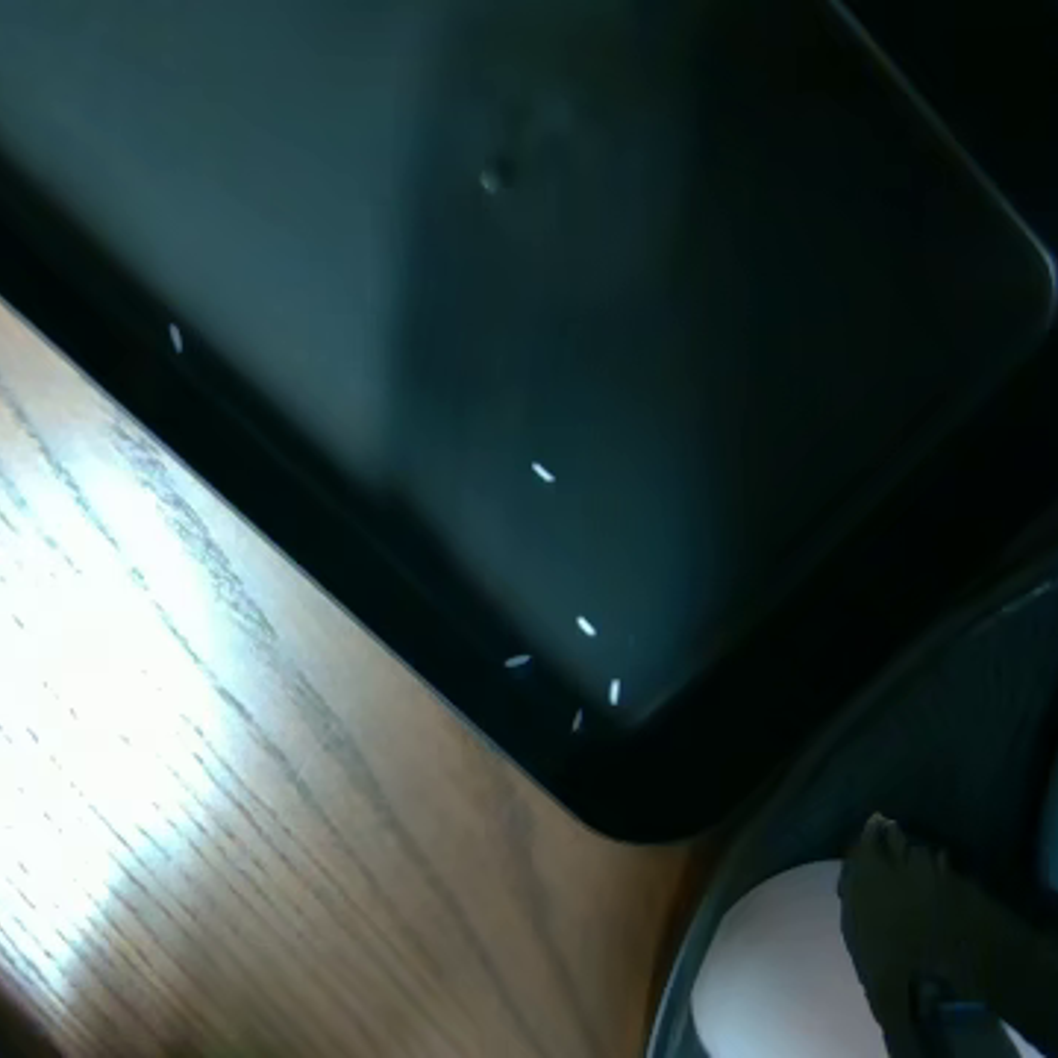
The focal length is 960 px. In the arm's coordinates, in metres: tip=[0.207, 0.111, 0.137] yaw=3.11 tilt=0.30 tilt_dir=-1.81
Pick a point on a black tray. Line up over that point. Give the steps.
Black tray: pixel (642, 310)
Where the gripper would land: (360, 578)
Error right in the image: about 0.068 m
Error up in the image: about 0.064 m
Image right, in the arm's axes = (cos(yaw), sin(yaw)) = (cos(3.11), sin(3.11)) = (-1.000, 0.032)
Image up, in the arm's axes = (-sin(yaw), cos(yaw)) = (-0.032, -1.000)
Move = error right * image right + error up * image up = 0.068 * (-1.000, 0.032) + 0.064 * (-0.032, -1.000) = (-0.070, -0.062) m
Goal = tip + move = (0.207, 0.111) + (-0.070, -0.062) = (0.137, 0.049) m
Distance to move = sqrt((-0.070)^2 + (-0.062)^2) = 0.094 m
Lined up already (within 0.02 m)? 0.094 >= 0.02, so no
